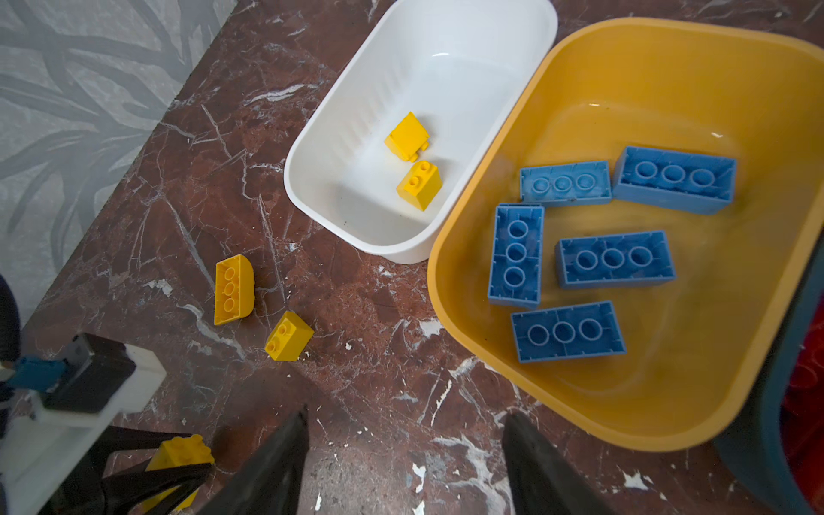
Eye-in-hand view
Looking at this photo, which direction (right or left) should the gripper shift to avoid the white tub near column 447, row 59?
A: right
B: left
B: left

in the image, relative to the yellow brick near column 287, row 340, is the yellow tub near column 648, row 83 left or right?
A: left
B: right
B: right

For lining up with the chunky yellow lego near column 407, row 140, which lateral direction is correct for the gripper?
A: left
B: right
B: right

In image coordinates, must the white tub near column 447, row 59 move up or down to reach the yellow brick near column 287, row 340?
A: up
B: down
B: down

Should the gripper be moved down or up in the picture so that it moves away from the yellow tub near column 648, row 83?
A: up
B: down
B: down

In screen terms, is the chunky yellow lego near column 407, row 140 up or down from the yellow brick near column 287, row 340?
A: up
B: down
A: up

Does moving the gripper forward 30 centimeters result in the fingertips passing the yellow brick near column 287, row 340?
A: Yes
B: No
A: Yes

